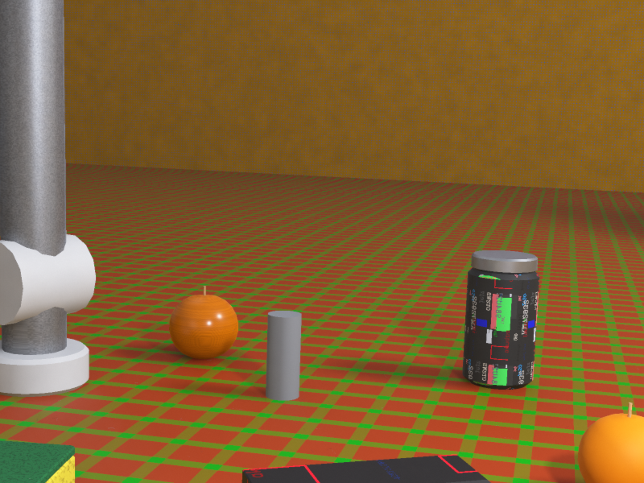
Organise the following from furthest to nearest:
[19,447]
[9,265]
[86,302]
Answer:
1. [86,302]
2. [9,265]
3. [19,447]

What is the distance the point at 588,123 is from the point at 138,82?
1.778 metres

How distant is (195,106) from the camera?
407.2 cm

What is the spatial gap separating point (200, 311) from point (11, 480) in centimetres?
43.4

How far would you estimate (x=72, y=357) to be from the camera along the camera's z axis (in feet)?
3.112

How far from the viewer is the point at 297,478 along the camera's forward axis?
0.642 m

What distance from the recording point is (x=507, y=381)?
39.48 inches

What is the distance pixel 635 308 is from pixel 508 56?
244.4 centimetres

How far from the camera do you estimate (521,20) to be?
12.262ft

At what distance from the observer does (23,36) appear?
906 millimetres

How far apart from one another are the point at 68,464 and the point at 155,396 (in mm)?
253

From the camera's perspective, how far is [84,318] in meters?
1.269

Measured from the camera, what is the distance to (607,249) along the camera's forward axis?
6.859 feet

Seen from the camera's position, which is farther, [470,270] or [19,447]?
[470,270]

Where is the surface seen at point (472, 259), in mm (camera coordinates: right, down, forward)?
(152, 18, 1018)

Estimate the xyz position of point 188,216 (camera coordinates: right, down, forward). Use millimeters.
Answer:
(-321, -61, 2441)

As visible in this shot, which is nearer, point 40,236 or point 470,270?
point 40,236
